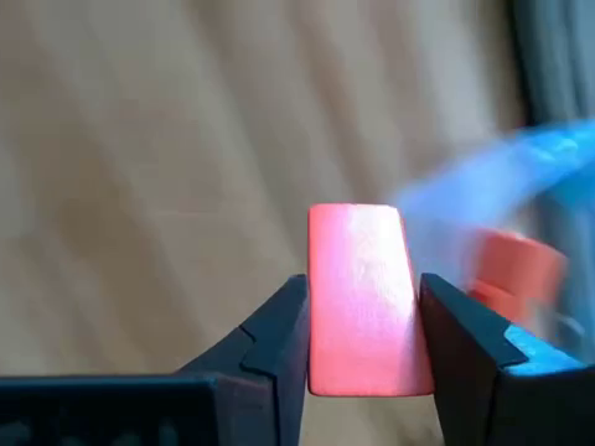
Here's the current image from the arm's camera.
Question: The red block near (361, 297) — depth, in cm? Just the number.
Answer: 9.7

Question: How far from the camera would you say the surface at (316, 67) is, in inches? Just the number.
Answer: 8.2

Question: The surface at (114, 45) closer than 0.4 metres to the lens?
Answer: yes

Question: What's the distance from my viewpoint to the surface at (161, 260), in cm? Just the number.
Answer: 19.5

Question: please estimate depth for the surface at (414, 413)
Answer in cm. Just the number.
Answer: 27.6

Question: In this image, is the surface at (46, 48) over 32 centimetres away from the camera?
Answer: no

